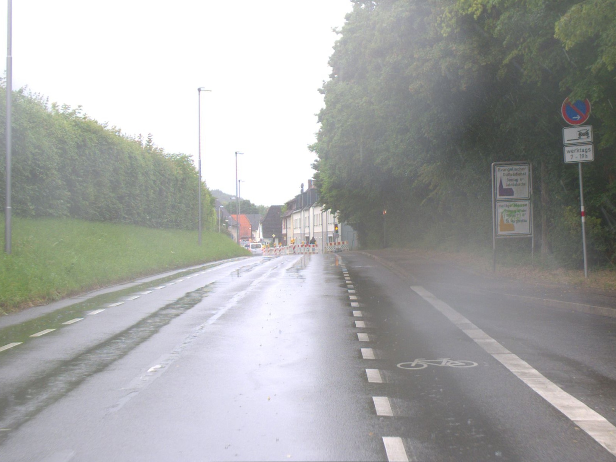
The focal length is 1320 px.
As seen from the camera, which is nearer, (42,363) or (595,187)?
(42,363)

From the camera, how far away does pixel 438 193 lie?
171 ft

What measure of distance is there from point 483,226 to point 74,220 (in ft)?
40.8

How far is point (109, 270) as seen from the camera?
96.1ft

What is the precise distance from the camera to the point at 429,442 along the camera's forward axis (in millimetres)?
8724

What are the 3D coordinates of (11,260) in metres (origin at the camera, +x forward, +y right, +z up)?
(23.84, -5.35, -0.53)

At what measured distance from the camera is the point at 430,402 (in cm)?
1067

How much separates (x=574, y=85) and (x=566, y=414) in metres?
14.3

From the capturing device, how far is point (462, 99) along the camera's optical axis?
2984 cm

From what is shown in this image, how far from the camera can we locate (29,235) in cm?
2831

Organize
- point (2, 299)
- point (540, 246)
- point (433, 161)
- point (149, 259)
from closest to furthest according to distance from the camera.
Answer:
point (2, 299)
point (540, 246)
point (149, 259)
point (433, 161)

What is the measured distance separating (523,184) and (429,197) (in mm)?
24724

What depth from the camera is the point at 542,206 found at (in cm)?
2881

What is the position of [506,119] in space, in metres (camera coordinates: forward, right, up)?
(29.98, 4.51, 2.51)

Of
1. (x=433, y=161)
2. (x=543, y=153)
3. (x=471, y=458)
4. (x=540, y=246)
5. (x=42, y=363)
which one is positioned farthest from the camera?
(x=433, y=161)

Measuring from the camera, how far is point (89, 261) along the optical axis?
2798 centimetres

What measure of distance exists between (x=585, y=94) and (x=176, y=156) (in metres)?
44.1

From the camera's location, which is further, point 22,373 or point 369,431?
point 22,373

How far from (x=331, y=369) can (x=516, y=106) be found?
55.8 ft

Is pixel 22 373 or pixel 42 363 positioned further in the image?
pixel 42 363

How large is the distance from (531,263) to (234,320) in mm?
13689

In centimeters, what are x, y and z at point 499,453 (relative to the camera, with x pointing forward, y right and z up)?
(827, 120, -138)

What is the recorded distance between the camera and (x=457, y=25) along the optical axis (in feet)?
80.9
